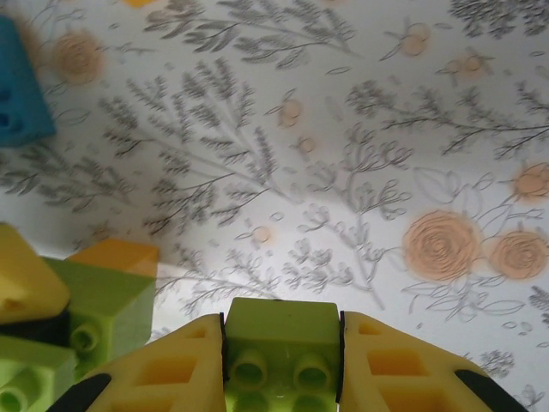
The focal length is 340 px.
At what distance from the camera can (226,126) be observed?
0.179 metres

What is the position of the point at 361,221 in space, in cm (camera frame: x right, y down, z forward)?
(4.6, 0.9, 18.1)

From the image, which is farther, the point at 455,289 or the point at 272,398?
the point at 455,289

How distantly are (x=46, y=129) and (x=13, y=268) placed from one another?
0.105 meters

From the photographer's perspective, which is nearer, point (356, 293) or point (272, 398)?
point (272, 398)

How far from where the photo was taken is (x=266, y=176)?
0.182 m

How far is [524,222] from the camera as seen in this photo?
17.2 centimetres

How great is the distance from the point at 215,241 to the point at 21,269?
3.75 inches

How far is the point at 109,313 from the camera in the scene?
0.121 m

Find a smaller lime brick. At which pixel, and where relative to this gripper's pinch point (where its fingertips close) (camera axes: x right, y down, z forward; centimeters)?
[281,330], offset (0.0, -0.3, -0.7)

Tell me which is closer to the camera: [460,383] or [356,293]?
[460,383]

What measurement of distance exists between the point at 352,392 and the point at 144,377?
43mm

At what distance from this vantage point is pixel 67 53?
181 mm

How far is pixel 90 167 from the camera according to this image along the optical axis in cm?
19.1

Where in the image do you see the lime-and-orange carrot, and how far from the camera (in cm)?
(107, 296), 13.1 cm

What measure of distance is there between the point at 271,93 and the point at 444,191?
10.3 centimetres

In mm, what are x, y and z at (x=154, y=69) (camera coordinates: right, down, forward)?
(-65, -72, 177)

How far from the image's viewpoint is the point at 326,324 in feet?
0.296

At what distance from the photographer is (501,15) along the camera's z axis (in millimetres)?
156
